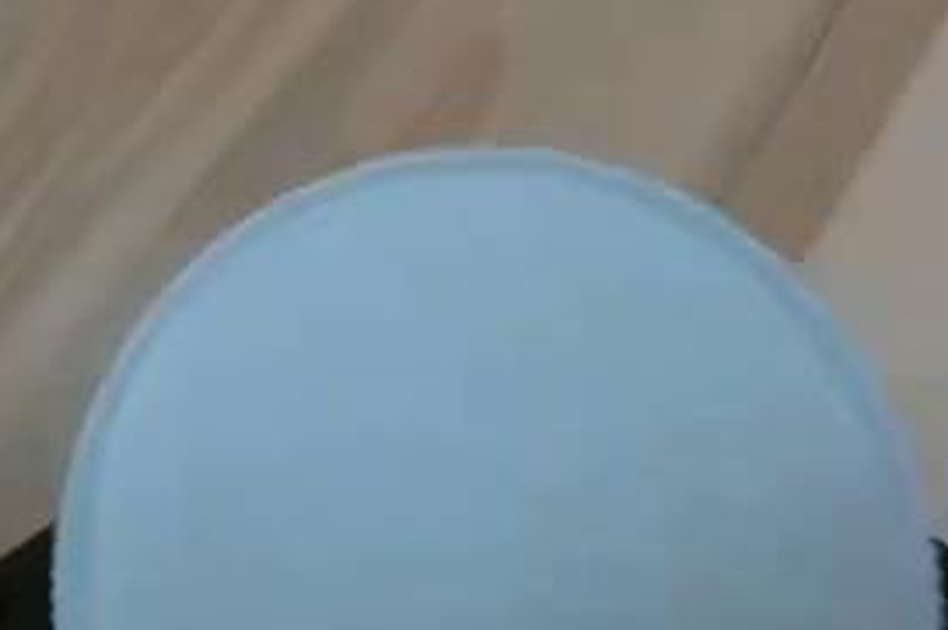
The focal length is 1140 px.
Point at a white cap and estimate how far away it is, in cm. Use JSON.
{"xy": [505, 603], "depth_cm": 6.0}
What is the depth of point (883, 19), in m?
0.139
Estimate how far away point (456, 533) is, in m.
0.061
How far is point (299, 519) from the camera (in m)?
0.062
